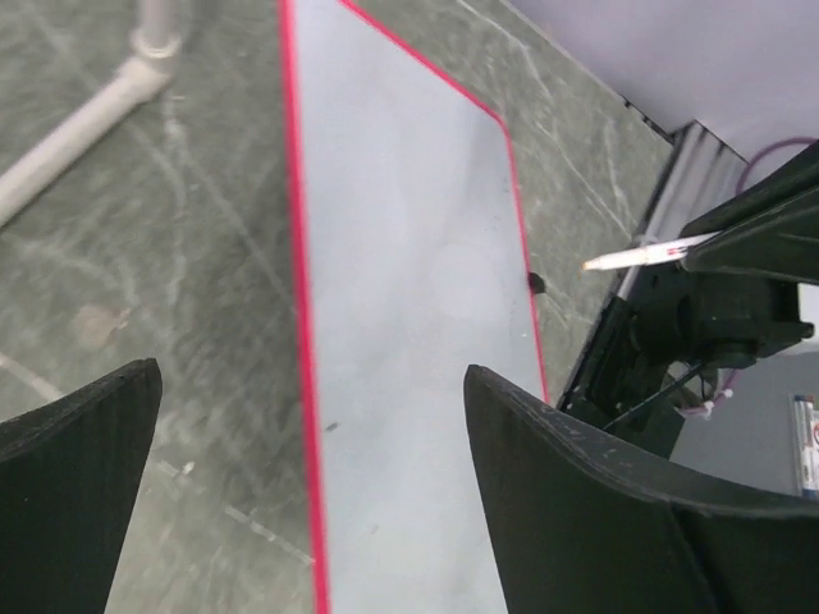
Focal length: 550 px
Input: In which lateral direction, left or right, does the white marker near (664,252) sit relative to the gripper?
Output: right
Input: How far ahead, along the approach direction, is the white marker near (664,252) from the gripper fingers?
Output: approximately 11.6 centimetres
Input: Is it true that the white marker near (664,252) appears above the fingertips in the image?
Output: yes
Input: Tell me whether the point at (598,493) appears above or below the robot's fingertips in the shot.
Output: below
